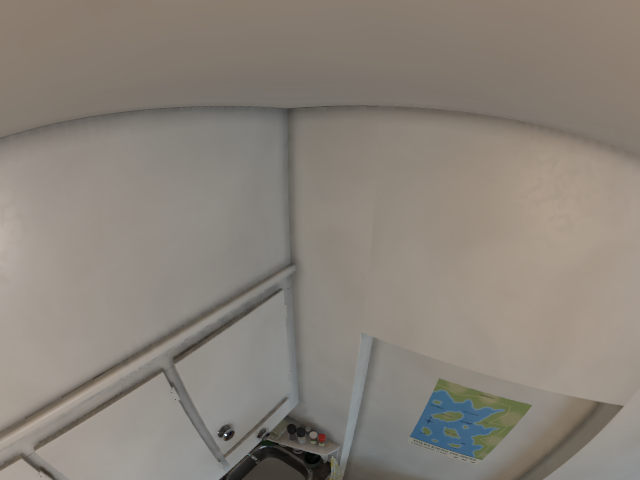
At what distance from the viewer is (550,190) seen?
41.8 centimetres

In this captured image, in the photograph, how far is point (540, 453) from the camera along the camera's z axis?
2.137 ft

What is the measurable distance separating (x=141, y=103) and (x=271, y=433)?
1.492 metres

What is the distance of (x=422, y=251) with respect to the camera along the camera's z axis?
0.631 metres

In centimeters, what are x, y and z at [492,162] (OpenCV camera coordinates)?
(35.4, -15.9, 47.6)

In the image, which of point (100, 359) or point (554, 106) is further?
point (100, 359)

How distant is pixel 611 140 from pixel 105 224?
90.1 centimetres

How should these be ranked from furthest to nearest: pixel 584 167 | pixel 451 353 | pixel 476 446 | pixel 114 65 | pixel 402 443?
1. pixel 402 443
2. pixel 476 446
3. pixel 451 353
4. pixel 584 167
5. pixel 114 65

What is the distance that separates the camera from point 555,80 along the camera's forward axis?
0.128 m

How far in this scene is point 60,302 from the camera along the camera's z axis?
32.3 centimetres

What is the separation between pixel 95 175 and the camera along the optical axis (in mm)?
349

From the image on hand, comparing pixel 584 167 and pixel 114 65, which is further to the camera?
pixel 584 167

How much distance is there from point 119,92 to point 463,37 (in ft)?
1.047

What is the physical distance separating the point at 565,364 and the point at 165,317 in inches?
39.34

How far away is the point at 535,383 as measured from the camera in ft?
1.739

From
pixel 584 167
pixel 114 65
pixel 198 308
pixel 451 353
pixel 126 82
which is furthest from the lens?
pixel 451 353

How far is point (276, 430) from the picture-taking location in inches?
46.35

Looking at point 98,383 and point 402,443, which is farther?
point 402,443

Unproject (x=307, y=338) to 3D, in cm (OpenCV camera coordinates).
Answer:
(-4.6, 36.5, 98.0)

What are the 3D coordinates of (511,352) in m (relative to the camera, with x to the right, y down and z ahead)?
(0.498, 0.293, 0.558)

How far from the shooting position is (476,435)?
2.686 feet

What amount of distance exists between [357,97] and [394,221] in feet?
1.023

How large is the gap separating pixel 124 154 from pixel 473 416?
1326 millimetres
